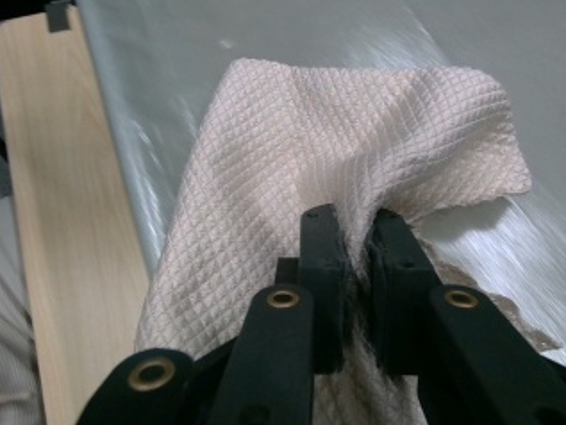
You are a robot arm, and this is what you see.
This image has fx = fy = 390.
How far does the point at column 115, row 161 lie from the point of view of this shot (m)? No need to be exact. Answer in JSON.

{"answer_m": 0.35}

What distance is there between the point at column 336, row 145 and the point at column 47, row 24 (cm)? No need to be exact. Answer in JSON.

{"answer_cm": 42}

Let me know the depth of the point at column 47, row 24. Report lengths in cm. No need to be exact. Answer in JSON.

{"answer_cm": 43}

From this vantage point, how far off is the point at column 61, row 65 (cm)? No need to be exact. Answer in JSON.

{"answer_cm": 40}

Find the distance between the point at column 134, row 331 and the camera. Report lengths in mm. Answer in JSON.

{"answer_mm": 288}

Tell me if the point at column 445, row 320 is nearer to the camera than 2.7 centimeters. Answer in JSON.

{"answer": false}

